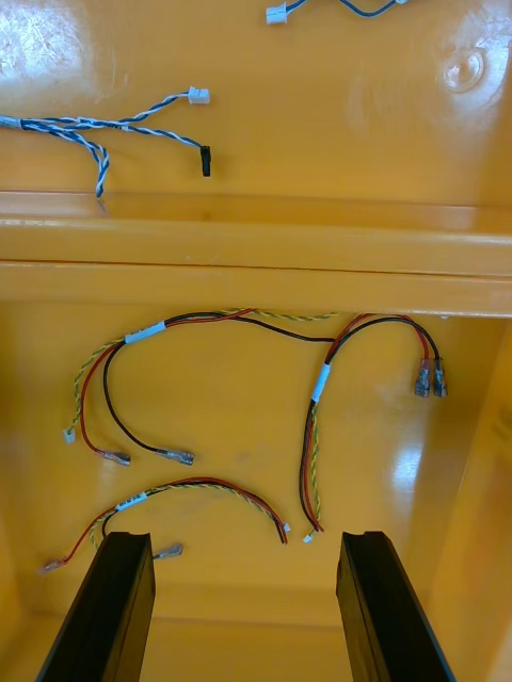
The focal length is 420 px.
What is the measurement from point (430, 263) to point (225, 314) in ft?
0.349

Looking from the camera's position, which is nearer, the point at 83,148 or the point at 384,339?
the point at 83,148

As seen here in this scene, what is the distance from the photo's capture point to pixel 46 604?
0.314 m

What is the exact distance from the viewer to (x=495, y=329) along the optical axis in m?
0.222

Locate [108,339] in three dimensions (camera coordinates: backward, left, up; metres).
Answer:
(-0.228, 0.075, 0.001)

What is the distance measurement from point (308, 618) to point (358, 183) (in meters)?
0.305

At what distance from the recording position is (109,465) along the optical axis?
0.261 meters

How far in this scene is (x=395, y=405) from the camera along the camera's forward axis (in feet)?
0.790

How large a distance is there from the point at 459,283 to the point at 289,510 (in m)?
0.186

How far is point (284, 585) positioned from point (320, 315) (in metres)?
0.205

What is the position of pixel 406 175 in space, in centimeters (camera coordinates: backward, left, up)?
(-19.4, -7.4, 7.7)

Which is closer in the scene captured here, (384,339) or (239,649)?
(384,339)

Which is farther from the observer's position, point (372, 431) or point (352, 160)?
point (372, 431)

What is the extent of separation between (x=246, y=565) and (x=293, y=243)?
241mm

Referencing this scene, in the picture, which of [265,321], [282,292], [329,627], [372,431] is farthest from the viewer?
[329,627]

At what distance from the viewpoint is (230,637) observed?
31.0 centimetres

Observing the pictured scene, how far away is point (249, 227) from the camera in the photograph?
14.4 cm

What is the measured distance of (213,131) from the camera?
0.618ft

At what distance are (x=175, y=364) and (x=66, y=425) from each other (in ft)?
0.261

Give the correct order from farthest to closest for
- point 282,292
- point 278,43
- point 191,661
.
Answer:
point 191,661 > point 278,43 > point 282,292

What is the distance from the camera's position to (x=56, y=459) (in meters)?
0.260

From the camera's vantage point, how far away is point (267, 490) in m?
0.266

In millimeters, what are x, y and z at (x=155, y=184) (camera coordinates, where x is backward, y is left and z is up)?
(-198, 43, 74)
